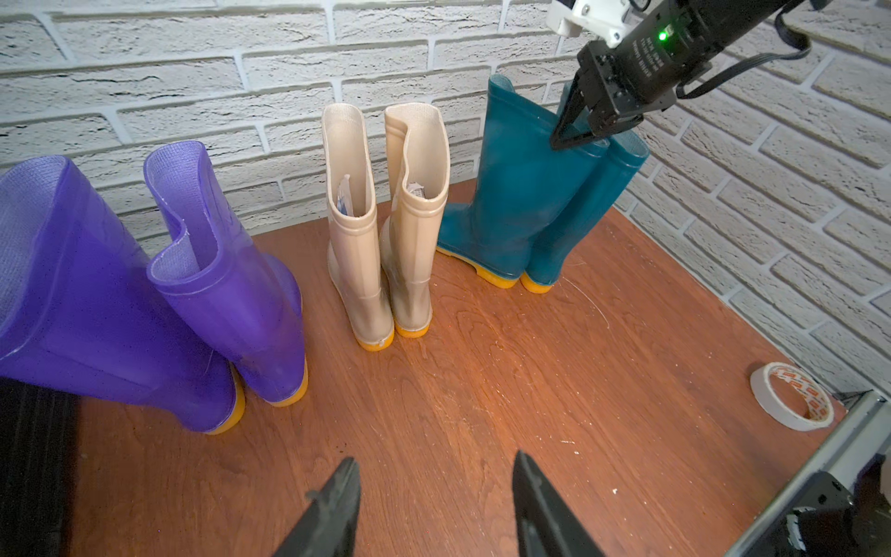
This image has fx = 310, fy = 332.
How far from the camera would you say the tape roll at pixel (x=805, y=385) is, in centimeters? 47.9 centimeters
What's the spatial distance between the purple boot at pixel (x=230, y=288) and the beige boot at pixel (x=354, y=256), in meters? 0.098 meters
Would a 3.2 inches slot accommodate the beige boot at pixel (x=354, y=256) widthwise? yes
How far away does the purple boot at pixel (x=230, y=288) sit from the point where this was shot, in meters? 0.220 meters
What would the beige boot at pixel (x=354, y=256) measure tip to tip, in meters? 0.293 meters
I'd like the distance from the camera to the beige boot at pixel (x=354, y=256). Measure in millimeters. 282 millimeters
